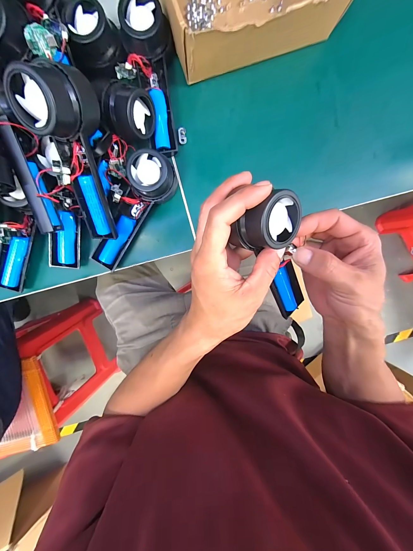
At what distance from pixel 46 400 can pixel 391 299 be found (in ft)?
4.747

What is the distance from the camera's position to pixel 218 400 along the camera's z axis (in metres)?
0.278

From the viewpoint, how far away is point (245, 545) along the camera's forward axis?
142mm

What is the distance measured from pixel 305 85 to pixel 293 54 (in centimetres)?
4.3

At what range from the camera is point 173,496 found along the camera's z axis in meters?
0.181

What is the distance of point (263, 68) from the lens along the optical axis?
0.297m

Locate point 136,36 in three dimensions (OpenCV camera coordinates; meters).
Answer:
(-0.079, -0.268, 0.247)

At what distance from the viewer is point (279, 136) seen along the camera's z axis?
31.2 centimetres

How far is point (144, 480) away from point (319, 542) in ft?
0.459

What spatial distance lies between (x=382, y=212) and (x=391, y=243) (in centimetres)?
14.5

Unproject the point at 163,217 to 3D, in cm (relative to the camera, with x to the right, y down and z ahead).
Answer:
(-6.2, -8.4, 32.0)

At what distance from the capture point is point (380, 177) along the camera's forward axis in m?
0.316

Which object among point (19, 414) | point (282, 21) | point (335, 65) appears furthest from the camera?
point (19, 414)

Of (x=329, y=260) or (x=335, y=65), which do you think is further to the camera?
(x=335, y=65)

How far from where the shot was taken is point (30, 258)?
0.297 meters

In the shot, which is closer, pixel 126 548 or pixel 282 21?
pixel 126 548

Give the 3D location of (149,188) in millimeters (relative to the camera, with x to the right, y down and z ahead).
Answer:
(-69, -105, 266)

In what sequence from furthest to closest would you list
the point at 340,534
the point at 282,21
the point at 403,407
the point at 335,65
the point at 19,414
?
1. the point at 19,414
2. the point at 335,65
3. the point at 403,407
4. the point at 282,21
5. the point at 340,534

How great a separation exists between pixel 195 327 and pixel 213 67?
316mm

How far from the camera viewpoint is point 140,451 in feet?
0.737

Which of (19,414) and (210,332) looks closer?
(210,332)

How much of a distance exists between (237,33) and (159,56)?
97mm

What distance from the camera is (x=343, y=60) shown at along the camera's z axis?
0.308 meters
